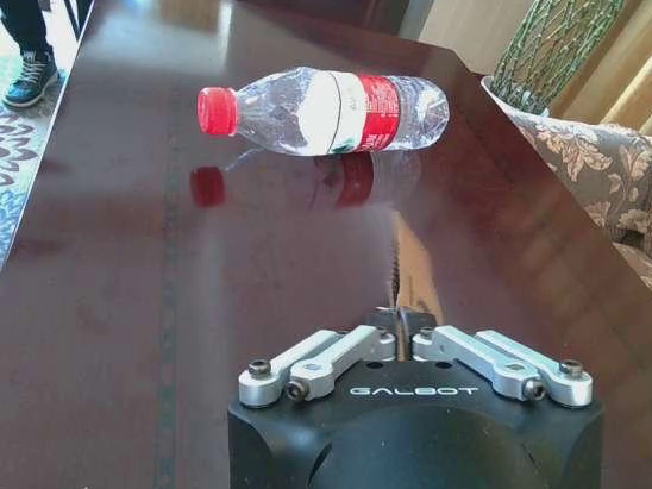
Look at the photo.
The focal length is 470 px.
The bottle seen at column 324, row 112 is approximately 6.2 centimetres in width.
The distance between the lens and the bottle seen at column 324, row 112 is 33.5 centimetres.
